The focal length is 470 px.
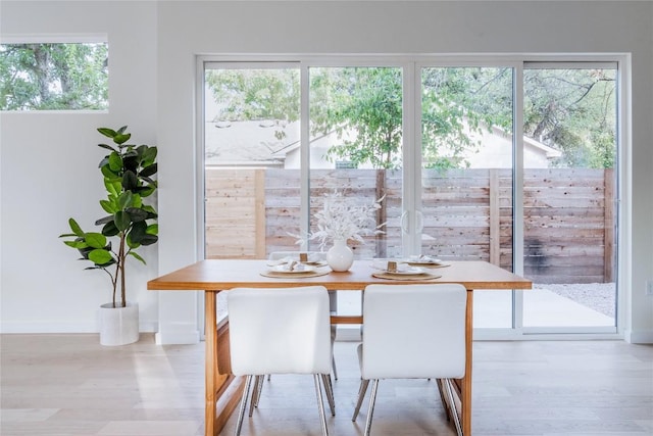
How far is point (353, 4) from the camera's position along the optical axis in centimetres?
374

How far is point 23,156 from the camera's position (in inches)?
160

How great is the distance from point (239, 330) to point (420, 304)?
805 mm

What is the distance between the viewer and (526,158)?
154 inches

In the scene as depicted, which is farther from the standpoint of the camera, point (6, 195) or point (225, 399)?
point (6, 195)

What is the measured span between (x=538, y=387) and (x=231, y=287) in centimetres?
200

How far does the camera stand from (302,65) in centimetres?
386

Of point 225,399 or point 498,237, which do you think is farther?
point 498,237

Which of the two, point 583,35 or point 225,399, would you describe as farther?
point 583,35

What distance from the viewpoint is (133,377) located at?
304cm

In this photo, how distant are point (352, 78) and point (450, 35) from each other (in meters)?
0.84

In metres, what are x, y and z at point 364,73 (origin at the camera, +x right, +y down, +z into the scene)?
(0.32, -1.20, 3.86)

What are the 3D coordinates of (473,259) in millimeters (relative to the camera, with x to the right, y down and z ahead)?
(1242, 352, 3930)

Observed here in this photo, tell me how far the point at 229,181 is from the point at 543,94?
8.96ft

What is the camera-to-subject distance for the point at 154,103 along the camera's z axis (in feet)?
13.3

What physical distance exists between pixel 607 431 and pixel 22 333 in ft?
14.4

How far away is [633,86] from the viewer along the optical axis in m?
3.74

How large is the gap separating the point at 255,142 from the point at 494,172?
2013 mm

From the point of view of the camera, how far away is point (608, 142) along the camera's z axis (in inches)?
153

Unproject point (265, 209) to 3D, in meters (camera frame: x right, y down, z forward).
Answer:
(-0.51, -0.07, 3.95)

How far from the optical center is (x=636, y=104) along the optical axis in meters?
3.74
